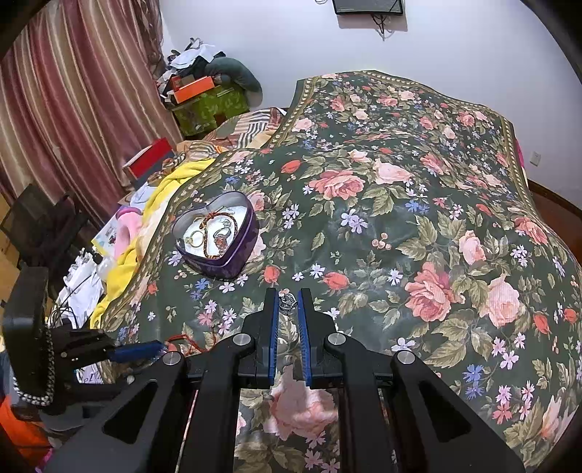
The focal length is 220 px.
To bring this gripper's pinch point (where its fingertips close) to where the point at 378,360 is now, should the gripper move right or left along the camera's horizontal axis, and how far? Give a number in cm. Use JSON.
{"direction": "right", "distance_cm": 3.2}

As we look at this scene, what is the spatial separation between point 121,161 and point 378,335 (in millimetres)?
1881

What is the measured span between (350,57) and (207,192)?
1.36m

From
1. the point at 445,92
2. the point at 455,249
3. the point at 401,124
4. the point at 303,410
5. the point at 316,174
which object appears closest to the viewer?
the point at 303,410

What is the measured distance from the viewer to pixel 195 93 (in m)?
1.18

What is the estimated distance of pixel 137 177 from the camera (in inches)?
37.30

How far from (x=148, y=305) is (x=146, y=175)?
102.7 cm

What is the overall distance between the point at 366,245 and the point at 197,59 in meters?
1.64

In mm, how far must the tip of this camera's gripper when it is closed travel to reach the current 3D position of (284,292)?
72

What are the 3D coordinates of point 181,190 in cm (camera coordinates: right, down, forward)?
(-18.6, -9.1, 37.0)

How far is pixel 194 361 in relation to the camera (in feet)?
0.22

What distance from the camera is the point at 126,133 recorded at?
4.144ft

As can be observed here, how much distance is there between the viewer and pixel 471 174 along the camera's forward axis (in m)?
0.36

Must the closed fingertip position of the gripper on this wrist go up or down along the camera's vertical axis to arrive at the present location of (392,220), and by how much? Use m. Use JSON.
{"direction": "up", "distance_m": 0.056}

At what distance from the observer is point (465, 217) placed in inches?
6.84

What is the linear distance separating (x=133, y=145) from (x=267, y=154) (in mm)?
1638

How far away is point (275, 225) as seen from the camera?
0.26m

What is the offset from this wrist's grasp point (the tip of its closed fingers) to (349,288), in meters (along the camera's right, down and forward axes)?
(0.057, 0.006, 0.063)

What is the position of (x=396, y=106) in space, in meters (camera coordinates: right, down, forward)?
(0.330, -0.392, 0.512)

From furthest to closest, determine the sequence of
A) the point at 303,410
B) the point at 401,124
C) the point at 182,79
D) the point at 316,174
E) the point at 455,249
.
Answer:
the point at 182,79 > the point at 401,124 > the point at 316,174 > the point at 455,249 > the point at 303,410

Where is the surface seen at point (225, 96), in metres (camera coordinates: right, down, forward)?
(-0.423, -1.042, 1.349)

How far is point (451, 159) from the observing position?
38.9 centimetres

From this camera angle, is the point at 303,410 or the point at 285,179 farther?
the point at 285,179

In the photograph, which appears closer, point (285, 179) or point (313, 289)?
point (313, 289)

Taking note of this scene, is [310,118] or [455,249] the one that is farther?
[310,118]

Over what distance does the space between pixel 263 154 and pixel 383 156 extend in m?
0.19

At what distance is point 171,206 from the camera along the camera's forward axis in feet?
1.14
